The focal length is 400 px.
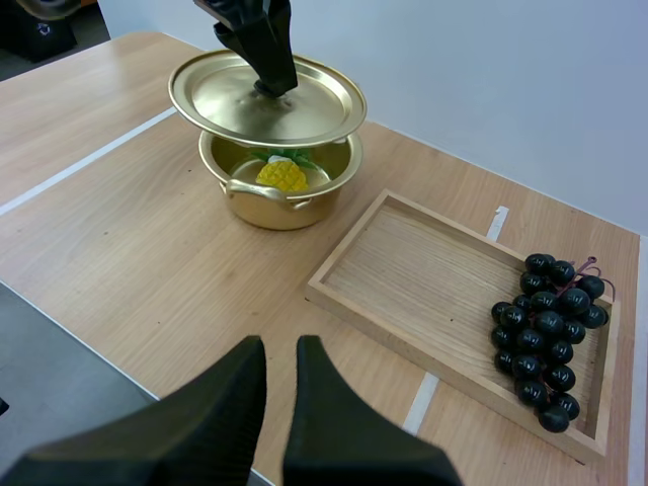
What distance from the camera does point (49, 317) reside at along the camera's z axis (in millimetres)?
336

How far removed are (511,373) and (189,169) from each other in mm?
401

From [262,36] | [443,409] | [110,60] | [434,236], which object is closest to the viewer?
[262,36]

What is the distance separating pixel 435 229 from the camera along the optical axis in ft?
1.419

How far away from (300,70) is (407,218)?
19.2 centimetres

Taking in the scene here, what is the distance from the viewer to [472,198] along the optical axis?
1.600 feet

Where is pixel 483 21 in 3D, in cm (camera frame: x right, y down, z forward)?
(16.8, -24.1, 41.9)

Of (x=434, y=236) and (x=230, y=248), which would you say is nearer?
(x=230, y=248)

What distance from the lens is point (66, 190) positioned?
1.404ft

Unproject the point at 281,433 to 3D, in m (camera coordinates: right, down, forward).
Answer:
(-0.034, 0.141, 0.294)

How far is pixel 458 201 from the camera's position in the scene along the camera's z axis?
1.578 ft

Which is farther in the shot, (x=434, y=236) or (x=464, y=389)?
(x=434, y=236)

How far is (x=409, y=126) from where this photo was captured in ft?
1.796

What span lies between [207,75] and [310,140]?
12.6cm

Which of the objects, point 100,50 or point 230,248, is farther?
point 100,50

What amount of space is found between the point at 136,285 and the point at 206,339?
0.293 feet

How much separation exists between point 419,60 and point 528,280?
0.973ft

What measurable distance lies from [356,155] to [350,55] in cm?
20.3

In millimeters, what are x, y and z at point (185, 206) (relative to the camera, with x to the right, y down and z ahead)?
(-155, -44, 432)

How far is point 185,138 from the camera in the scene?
507mm

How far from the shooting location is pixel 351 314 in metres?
0.348

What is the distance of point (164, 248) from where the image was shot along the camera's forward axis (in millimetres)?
393

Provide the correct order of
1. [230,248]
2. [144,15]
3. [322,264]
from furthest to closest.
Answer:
[144,15] → [230,248] → [322,264]
